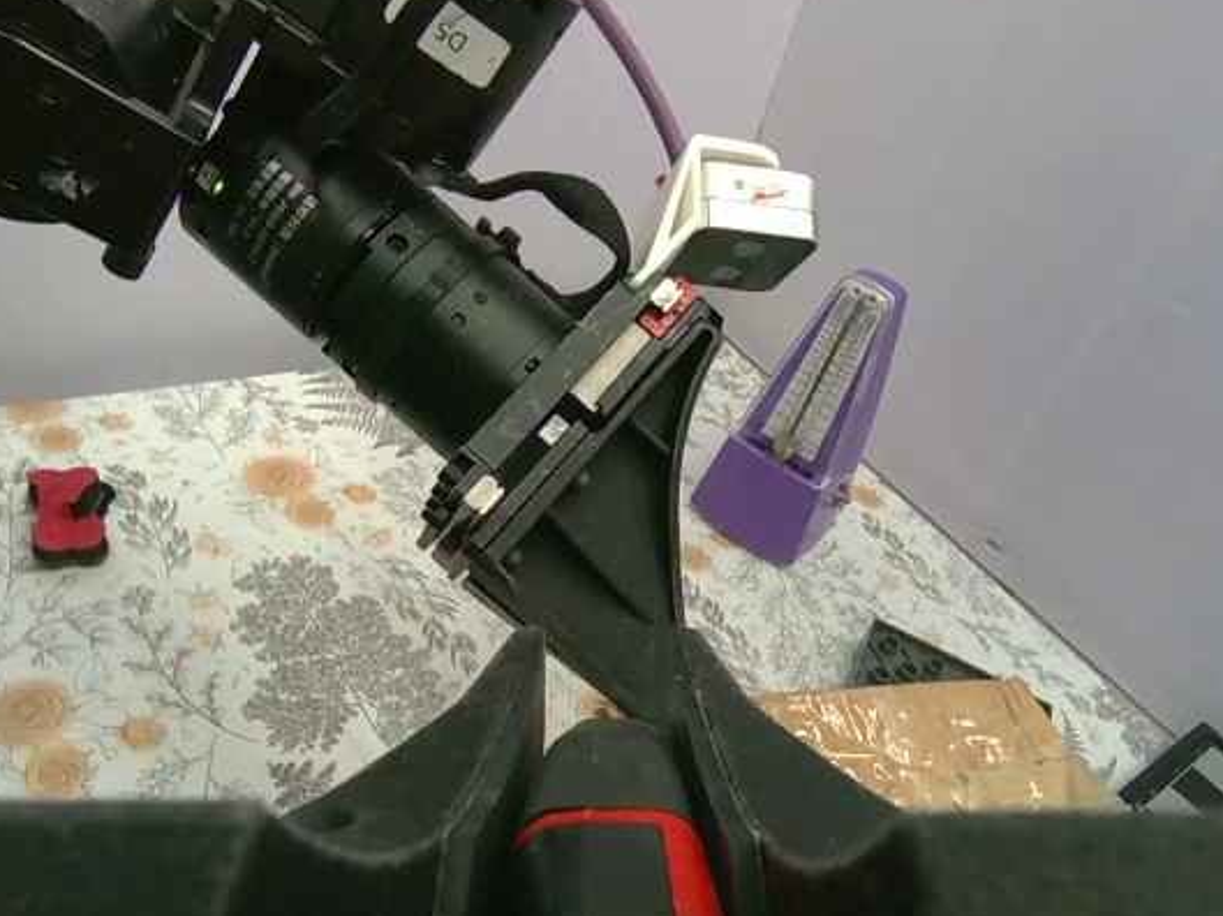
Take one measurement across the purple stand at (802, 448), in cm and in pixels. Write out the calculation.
Physical size ~ 20.5 cm
Edge pixels: (741, 541), (905, 295)
Size in pixels = sqrt((905 - 741)**2 + (541 - 295)**2) = 296 px
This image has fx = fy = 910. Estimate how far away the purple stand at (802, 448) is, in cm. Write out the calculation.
Depth = focal length * physical size / size in pixels = 910 * 20.5 / 296 = 63.0 cm
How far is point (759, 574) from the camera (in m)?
0.661
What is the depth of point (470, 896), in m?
0.071
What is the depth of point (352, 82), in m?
0.224
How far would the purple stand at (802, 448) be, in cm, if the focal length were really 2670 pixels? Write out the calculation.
Depth = focal length * physical size / size in pixels = 2670 * 20.5 / 296 = 184.9 cm
